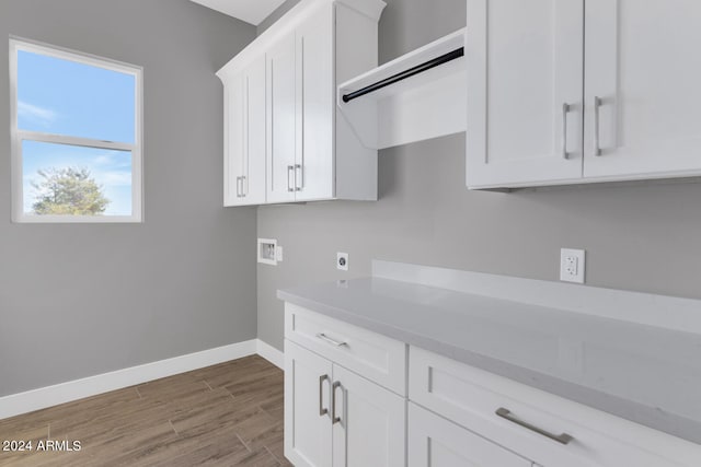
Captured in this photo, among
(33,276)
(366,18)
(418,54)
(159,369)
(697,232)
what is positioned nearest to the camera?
(697,232)

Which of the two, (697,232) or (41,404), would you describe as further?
(41,404)

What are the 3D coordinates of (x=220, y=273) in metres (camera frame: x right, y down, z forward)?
(-1.14, 0.36, 3.16)

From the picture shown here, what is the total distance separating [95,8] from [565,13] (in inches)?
118

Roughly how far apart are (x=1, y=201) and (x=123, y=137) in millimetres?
844

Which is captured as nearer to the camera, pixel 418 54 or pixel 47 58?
pixel 418 54

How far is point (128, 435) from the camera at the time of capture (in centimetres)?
209

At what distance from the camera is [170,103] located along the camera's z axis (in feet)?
9.34

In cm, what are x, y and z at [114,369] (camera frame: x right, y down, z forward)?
(-175, 101, 266)

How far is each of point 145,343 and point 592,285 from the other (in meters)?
2.96

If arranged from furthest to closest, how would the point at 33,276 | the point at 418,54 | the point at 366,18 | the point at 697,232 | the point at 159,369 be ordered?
the point at 159,369 → the point at 33,276 → the point at 366,18 → the point at 418,54 → the point at 697,232

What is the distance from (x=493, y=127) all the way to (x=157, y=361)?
2925 millimetres

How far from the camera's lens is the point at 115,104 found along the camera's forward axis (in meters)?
2.68

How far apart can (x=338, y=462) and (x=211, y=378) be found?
1788 mm

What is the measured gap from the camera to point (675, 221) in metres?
1.11

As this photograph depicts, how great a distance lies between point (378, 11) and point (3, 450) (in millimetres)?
3189

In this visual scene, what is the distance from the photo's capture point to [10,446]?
6.53 feet

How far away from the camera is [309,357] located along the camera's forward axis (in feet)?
5.11

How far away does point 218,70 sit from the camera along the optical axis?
3018 mm

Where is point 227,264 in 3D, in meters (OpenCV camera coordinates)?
(-1.09, 0.27, 3.19)

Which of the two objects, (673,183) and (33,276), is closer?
(673,183)

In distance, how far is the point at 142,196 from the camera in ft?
9.00

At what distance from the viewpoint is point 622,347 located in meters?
0.97
